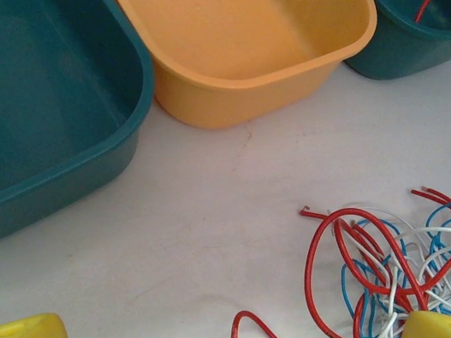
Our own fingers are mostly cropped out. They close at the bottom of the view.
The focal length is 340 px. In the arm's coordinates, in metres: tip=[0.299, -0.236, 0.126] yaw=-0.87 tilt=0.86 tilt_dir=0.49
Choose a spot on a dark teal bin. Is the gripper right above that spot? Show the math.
Dark teal bin: pixel (53, 74)
Going straight down, the gripper lands at: (188, 336)
Gap right in the image ≈ -0.099 m
Gap up in the image ≈ 0.165 m
Image right, in the arm's axes = (cos(yaw), sin(yaw)) = (cos(-0.87), sin(-0.87)) = (0.645, -0.764)
Image up, in the arm's axes = (-sin(yaw), cos(yaw)) = (0.764, 0.645)
Move = gap right × image right + gap up × image up = -0.099 × (0.645, -0.764) + 0.165 × (0.764, 0.645) = (0.062, 0.182) m
Target = tip + move = (0.299, -0.236) + (0.062, 0.182) = (0.361, -0.054) m
Length of the move = √(0.062² + 0.182²) = 0.192 m
Lined up (within 0.02 m)? 0.192 ≥ 0.02, so no
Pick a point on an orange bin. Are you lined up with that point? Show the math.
Orange bin: pixel (236, 60)
Going straight down, the gripper lands at: (188, 336)
Gap right in the image ≈ 0.028 m
Gap up in the image ≈ 0.201 m
Image right, in the arm's axes = (cos(yaw), sin(yaw)) = (cos(-0.87), sin(-0.87)) = (0.645, -0.764)
Image up, in the arm's axes = (-sin(yaw), cos(yaw)) = (0.764, 0.645)
Move = gap right × image right + gap up × image up = 0.028 × (0.645, -0.764) + 0.201 × (0.764, 0.645) = (0.172, 0.108) m
Target = tip + move = (0.299, -0.236) + (0.172, 0.108) = (0.471, -0.128) m
Length of the move = √(0.172² + 0.108²) = 0.203 m
Lined up (within 0.02 m)? 0.203 ≥ 0.02, so no
